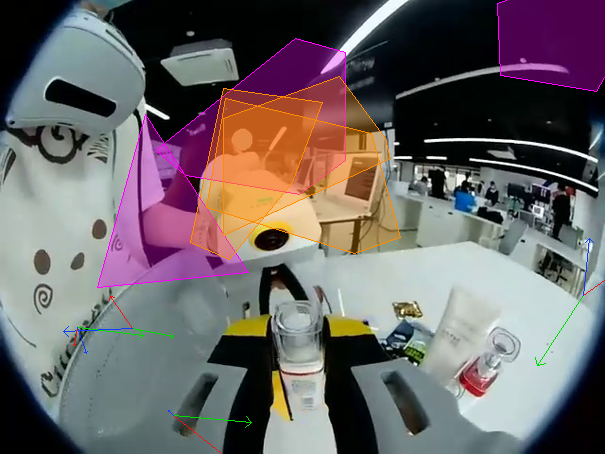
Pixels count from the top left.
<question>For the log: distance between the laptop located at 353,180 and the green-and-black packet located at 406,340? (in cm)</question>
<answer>65.5</answer>
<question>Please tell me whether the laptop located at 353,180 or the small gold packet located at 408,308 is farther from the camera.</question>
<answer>laptop</answer>
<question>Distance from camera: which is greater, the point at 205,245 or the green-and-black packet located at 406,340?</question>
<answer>green-and-black packet located at 406,340</answer>
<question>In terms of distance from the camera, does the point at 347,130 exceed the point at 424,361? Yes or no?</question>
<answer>yes</answer>
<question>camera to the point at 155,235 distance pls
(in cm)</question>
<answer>24.6</answer>
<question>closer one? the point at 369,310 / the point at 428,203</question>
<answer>point at 369,310</answer>
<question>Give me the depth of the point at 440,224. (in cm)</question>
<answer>225.1</answer>
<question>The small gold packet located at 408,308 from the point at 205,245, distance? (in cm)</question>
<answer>42.1</answer>
